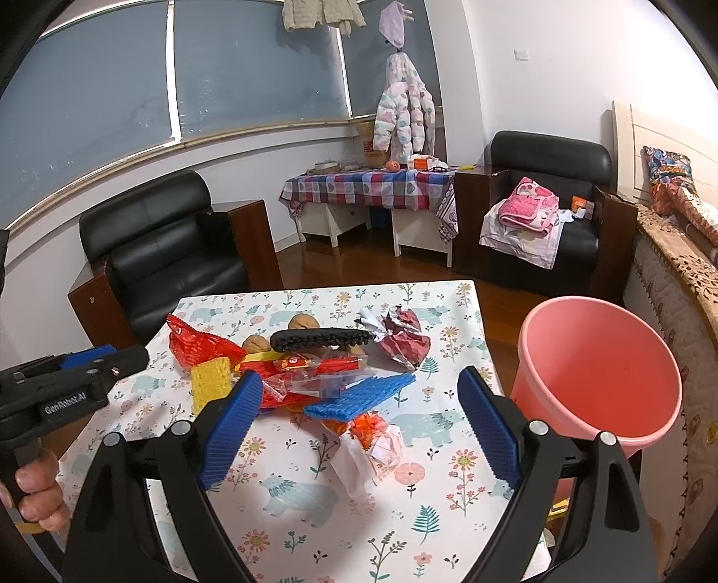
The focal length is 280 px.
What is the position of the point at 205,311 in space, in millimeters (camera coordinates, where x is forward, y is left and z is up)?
(432, 271, -27)

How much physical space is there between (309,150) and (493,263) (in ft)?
5.490

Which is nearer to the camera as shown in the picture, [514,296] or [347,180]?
[514,296]

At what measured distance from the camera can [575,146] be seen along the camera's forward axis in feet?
3.504

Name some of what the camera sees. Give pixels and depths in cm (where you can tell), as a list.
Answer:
- yellow foam net (210, 384)
- blue net (359, 397)
- black net (321, 337)
- orange-white wrapper (373, 437): 17.7 cm
- pink bucket (597, 372)

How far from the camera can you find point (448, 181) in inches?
48.65

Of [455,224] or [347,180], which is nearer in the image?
[455,224]

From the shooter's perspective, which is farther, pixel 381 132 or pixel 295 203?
pixel 295 203

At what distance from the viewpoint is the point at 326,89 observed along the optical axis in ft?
6.265

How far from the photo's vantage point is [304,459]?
20.3 centimetres

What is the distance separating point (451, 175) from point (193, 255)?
1.341 meters

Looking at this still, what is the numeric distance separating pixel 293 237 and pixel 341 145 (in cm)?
96.3

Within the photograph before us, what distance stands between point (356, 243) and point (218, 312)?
1.670m

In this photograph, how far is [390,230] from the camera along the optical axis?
7.017 feet

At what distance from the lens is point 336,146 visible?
2.213 metres

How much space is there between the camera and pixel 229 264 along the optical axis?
3.450 feet

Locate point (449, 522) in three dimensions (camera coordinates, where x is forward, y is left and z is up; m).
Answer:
(0.139, -0.063, -0.160)

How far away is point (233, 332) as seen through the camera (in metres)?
0.376
